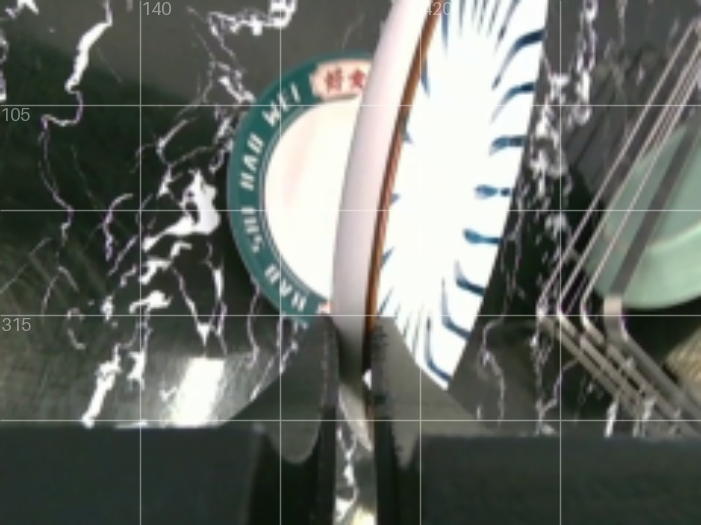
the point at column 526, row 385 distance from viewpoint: 46.3 cm
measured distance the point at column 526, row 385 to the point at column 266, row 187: 26.7 cm
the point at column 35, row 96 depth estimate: 32.1 cm
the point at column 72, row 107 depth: 32.9 cm
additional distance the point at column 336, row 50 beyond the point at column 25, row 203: 8.9 cm
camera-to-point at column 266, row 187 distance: 36.6 cm
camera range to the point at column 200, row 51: 36.3 cm
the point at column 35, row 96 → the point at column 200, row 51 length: 10.0 cm
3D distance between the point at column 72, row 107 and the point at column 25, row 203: 6.1 cm
